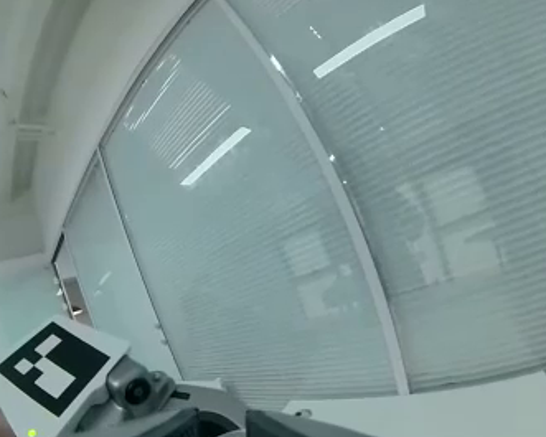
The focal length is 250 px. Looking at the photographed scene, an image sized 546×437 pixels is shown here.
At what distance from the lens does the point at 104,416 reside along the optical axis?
9.4cm

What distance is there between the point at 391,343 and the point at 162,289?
3.227 feet

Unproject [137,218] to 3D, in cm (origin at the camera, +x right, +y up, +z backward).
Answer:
(-66.8, 2.3, -114.4)

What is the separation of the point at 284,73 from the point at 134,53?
870 millimetres

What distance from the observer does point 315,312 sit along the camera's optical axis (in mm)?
733

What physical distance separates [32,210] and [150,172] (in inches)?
102.64

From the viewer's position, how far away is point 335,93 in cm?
69.8

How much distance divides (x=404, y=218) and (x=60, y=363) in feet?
2.323

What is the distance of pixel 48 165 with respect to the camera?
1812 mm

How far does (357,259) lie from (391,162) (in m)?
0.268

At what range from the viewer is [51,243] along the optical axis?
6.407ft

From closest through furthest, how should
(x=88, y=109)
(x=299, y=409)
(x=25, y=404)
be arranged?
(x=25, y=404)
(x=299, y=409)
(x=88, y=109)

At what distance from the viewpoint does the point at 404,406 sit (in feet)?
1.731

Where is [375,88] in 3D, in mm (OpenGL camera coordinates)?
(271, 347, -647)

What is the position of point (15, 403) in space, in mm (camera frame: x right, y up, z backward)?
(-130, -88, -62)

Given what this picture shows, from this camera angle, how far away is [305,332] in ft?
2.451

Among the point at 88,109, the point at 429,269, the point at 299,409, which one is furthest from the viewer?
the point at 88,109

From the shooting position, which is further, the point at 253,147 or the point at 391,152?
the point at 253,147

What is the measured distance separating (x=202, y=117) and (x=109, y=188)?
75.7cm

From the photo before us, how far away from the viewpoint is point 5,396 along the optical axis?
2.41 inches

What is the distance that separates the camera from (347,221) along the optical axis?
0.681m

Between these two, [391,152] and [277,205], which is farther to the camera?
[277,205]

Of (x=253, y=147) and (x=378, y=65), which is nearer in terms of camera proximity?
(x=378, y=65)
